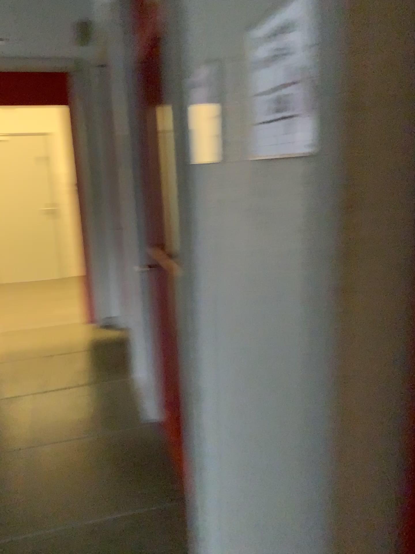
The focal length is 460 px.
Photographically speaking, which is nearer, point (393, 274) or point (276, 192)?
point (393, 274)

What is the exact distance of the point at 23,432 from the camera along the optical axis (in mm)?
2721

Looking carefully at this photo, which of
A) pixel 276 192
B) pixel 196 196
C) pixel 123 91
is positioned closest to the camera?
pixel 276 192

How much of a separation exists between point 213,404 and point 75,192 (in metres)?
3.63

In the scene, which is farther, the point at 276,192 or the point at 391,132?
the point at 276,192

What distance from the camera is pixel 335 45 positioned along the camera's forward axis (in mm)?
613

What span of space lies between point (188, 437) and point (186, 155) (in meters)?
0.80

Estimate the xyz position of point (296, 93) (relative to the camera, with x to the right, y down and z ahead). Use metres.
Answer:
(0.12, -0.24, 0.64)

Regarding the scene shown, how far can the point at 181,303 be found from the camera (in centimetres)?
125

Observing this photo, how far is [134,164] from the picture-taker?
2.00 meters

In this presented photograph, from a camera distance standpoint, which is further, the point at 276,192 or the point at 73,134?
the point at 73,134

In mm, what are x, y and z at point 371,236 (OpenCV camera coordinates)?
(215, -46, 602)

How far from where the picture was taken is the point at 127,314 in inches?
107

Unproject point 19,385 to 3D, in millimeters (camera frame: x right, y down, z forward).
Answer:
(-1354, 826, 3344)

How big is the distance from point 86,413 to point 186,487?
161cm

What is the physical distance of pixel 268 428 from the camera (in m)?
0.79

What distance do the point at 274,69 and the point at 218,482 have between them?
92 centimetres

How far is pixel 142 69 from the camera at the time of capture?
4.81 ft

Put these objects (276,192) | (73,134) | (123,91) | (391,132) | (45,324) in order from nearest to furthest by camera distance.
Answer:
1. (391,132)
2. (276,192)
3. (123,91)
4. (73,134)
5. (45,324)

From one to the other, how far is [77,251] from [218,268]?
145 inches

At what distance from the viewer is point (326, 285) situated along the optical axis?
673 mm

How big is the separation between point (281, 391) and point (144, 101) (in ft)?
4.00

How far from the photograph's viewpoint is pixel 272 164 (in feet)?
2.30
